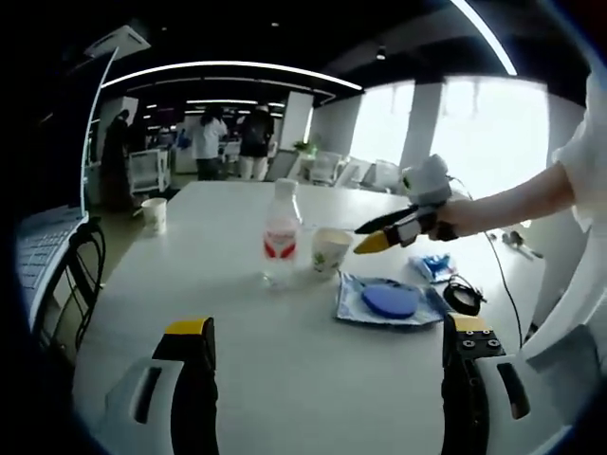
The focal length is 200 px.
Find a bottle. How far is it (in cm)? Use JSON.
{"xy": [283, 222], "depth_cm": 27.5}
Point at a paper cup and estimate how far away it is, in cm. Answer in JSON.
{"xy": [155, 208], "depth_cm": 34.7}
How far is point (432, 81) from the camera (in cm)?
218.6
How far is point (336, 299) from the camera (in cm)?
32.6
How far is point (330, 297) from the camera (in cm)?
32.9
